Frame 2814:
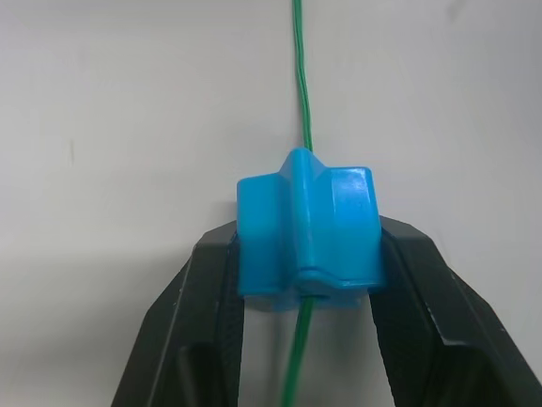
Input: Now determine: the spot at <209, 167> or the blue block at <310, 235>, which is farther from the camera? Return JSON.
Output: {"estimate": "spot at <209, 167>"}
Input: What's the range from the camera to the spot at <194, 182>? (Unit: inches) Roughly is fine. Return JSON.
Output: {"estimate_in": 4}
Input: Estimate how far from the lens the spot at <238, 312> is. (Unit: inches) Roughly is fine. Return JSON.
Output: {"estimate_in": 3}
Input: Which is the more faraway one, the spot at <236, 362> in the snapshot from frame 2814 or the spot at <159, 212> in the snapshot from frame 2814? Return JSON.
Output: {"estimate": "spot at <159, 212> in the snapshot from frame 2814"}
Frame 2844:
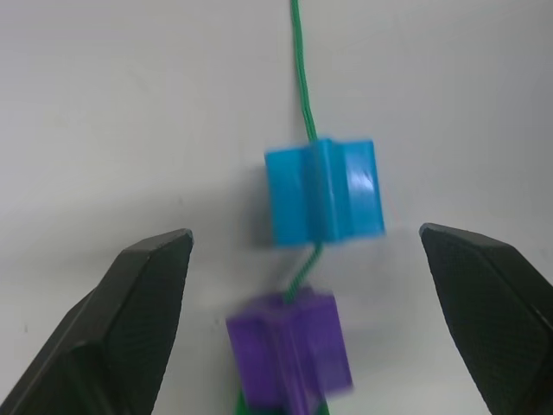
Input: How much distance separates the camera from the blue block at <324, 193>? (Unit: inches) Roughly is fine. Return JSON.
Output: {"estimate_in": 4}
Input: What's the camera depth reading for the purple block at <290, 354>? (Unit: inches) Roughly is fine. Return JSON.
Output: {"estimate_in": 4}
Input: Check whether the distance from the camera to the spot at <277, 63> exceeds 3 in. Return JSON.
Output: {"estimate": true}
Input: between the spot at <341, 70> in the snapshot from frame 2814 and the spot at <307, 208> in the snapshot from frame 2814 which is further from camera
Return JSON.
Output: {"estimate": "spot at <341, 70> in the snapshot from frame 2814"}
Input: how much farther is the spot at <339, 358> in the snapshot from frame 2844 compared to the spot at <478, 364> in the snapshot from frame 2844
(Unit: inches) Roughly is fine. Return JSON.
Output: {"estimate_in": 1}
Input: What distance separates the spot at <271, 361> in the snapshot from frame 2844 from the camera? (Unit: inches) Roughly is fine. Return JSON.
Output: {"estimate_in": 4}
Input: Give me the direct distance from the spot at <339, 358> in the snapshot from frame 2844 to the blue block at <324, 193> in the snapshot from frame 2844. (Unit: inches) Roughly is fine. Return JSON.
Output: {"estimate_in": 2}
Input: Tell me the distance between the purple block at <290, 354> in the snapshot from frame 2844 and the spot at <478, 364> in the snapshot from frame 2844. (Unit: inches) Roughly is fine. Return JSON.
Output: {"estimate_in": 2}
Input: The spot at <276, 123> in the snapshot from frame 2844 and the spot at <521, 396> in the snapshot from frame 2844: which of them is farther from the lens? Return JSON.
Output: {"estimate": "spot at <276, 123> in the snapshot from frame 2844"}
